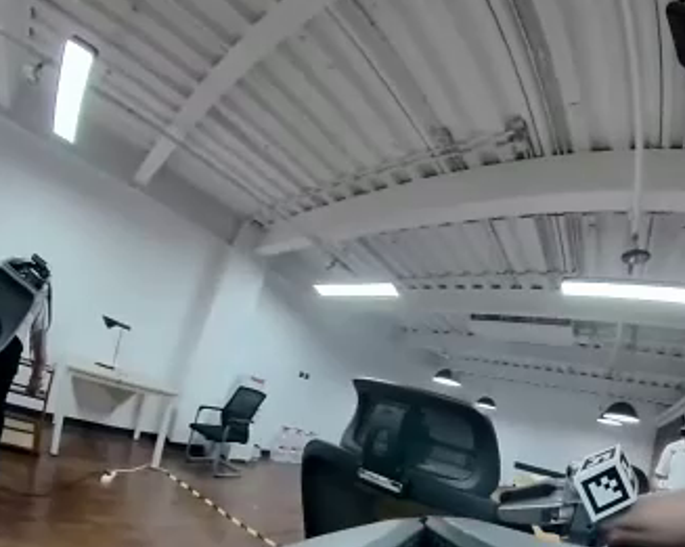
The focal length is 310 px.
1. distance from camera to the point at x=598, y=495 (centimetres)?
Approx. 24.5 cm.
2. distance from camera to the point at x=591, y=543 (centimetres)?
Approx. 22.3 cm.
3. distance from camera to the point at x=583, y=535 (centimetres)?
Approx. 23.4 cm.
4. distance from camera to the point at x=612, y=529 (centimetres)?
Approx. 21.6 cm.
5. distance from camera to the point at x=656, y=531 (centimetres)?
Approx. 18.0 cm.
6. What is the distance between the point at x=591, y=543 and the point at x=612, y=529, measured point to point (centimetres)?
Approx. 3.5 cm.
